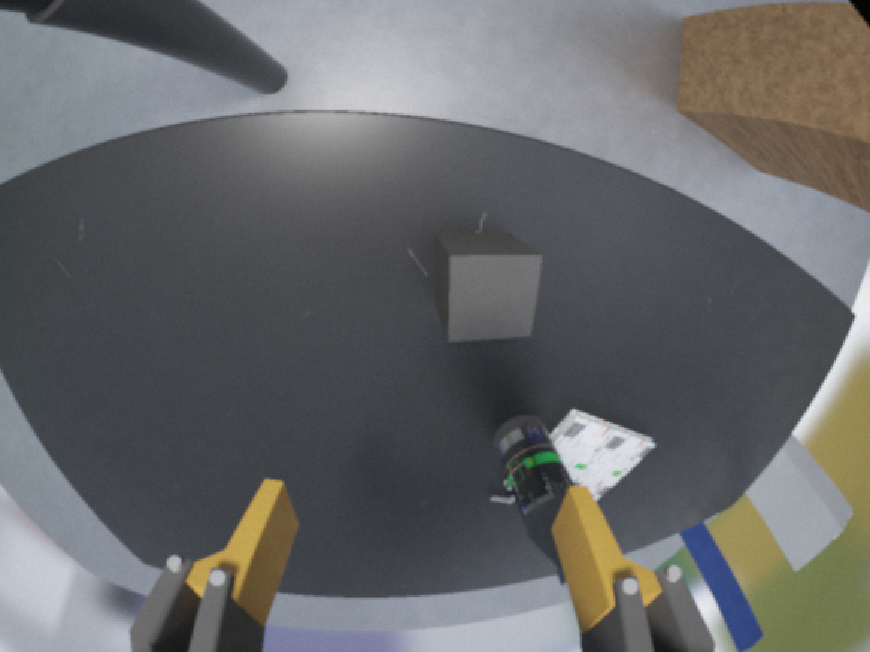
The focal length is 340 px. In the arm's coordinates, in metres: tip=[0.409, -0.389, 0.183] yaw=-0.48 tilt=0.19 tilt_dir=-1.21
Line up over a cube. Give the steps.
Cube: at (485, 285)
Where the gripper would land: (396, 300)
Error right in the image ~ 0.048 m
Error up in the image ~ 0.031 m
Image right, in the arm's axes = (cos(yaw), sin(yaw)) = (cos(-0.48), sin(-0.48)) = (0.887, -0.462)
Image up, in the arm's axes = (-sin(yaw), cos(yaw)) = (0.462, 0.887)
Move = error right * image right + error up * image up = 0.048 * (0.887, -0.462) + 0.031 * (0.462, 0.887) = (0.057, 0.005) m
Goal = tip + move = (0.409, -0.389) + (0.057, 0.005) = (0.466, -0.384) m
Length of the move = sqrt(0.057**2 + 0.005**2) = 0.057 m
Already lined up (within 0.02 m)? 0.057 >= 0.02, so no
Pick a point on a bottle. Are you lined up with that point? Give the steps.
Bottle: at (534, 481)
Where the gripper would land: (396, 300)
Error right in the image ~ 0.105 m
Error up in the image ~ -0.131 m
Image right, in the arm's axes = (cos(yaw), sin(yaw)) = (cos(-0.48), sin(-0.48)) = (0.887, -0.462)
Image up, in the arm's axes = (-sin(yaw), cos(yaw)) = (0.462, 0.887)
Move = error right * image right + error up * image up = 0.105 * (0.887, -0.462) + (-0.131) * (0.462, 0.887) = (0.033, -0.165) m
Goal = tip + move = (0.409, -0.389) + (0.033, -0.165) = (0.442, -0.554) m
Length of the move = sqrt(0.033**2 + (-0.165)**2) = 0.168 m
Lined up (within 0.02 m)? 0.168 >= 0.02, so no
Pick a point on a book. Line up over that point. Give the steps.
Book: at (597, 451)
Where the gripper would land: (396, 300)
Error right in the image ~ 0.230 m
Error up in the image ~ -0.196 m
Image right, in the arm's axes = (cos(yaw), sin(yaw)) = (cos(-0.48), sin(-0.48)) = (0.887, -0.462)
Image up, in the arm's axes = (-sin(yaw), cos(yaw)) = (0.462, 0.887)
Move = error right * image right + error up * image up = 0.230 * (0.887, -0.462) + (-0.196) * (0.462, 0.887) = (0.113, -0.280) m
Goal = tip + move = (0.409, -0.389) + (0.113, -0.280) = (0.522, -0.669) m
Length of the move = sqrt(0.113**2 + (-0.280)**2) = 0.302 m
Already lined up (within 0.02 m)? 0.302 >= 0.02, so no
